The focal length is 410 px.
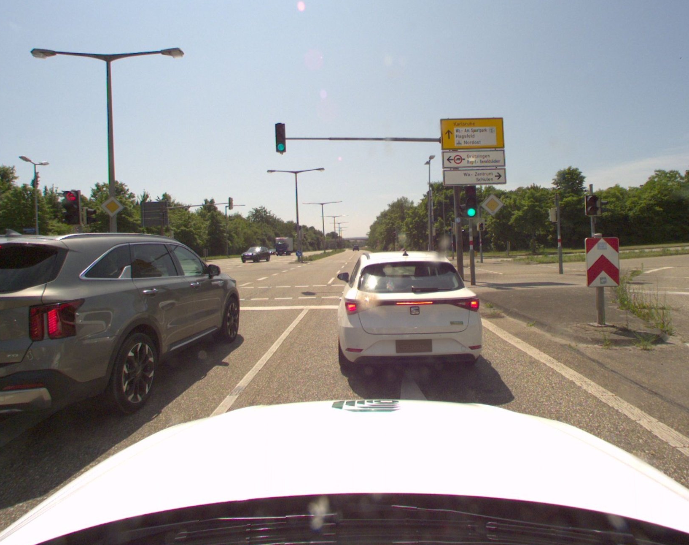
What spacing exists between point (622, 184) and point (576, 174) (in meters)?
23.1

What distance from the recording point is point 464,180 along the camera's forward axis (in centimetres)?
1608

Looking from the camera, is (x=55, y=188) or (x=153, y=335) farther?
(x=55, y=188)

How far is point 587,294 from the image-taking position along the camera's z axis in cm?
1031

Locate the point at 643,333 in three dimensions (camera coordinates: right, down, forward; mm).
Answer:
(4290, 854, 5775)

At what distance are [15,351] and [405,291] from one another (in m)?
3.35

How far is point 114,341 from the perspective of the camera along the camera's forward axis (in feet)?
12.2

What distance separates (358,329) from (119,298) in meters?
2.28

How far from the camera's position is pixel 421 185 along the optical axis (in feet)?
53.8

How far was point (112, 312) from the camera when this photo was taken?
3.66m

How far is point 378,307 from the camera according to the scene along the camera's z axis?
14.6 ft

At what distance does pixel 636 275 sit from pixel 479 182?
24.1 feet

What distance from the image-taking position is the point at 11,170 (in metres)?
55.4

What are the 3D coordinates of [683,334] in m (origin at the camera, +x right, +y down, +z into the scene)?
(5.06, 0.91, 5.98)

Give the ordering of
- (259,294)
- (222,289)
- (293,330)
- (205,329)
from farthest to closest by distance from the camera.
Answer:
(259,294) → (293,330) → (222,289) → (205,329)

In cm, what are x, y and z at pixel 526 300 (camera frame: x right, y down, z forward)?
(425, 64, 947)

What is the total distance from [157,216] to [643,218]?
59.4 meters

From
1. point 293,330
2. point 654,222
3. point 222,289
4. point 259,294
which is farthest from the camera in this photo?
point 654,222

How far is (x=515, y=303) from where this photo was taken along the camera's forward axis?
9.15m

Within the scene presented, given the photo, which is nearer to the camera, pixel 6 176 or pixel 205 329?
pixel 205 329

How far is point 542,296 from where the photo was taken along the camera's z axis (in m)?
9.90

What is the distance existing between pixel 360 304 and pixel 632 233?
63.5 meters
